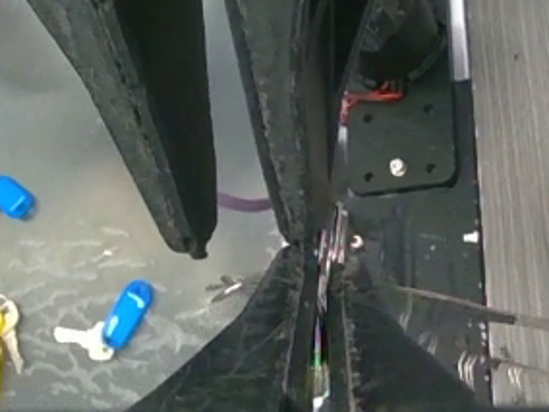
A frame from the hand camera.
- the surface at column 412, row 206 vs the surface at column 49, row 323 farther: The surface at column 49, row 323
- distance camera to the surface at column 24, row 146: 670 mm
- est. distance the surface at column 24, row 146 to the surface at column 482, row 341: 392 mm
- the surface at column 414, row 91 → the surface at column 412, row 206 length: 73 mm
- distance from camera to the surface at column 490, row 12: 524 mm
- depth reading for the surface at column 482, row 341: 466 mm
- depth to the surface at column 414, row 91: 522 mm
